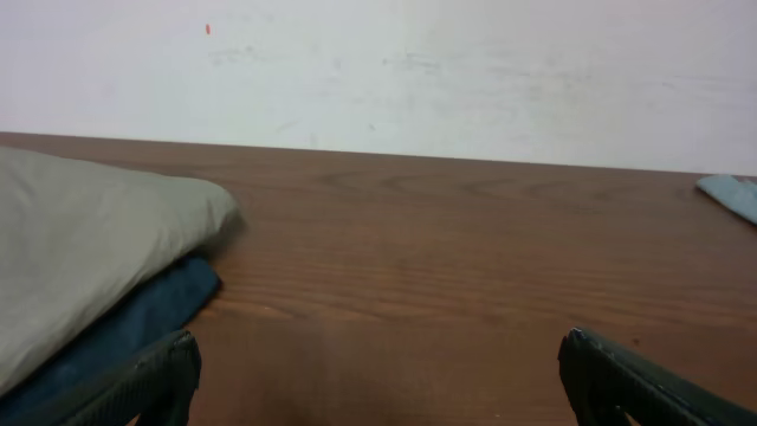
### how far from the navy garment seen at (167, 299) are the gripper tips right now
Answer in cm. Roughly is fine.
25

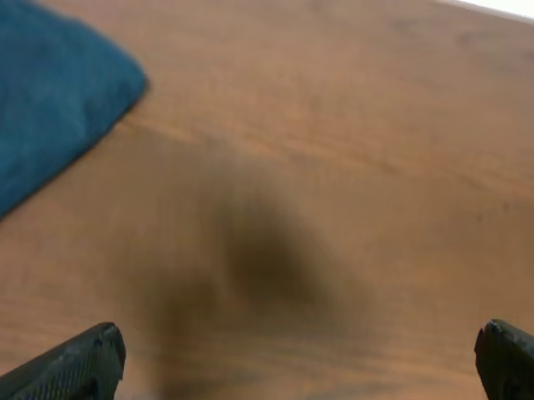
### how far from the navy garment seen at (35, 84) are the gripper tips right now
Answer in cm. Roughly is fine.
30

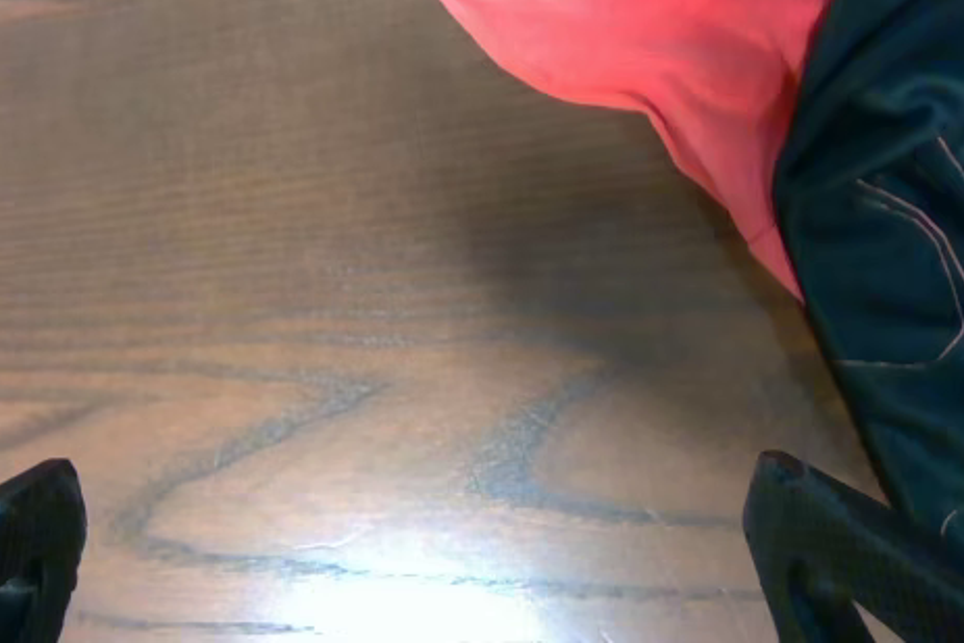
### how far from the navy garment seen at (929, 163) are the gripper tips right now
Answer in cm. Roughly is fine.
20

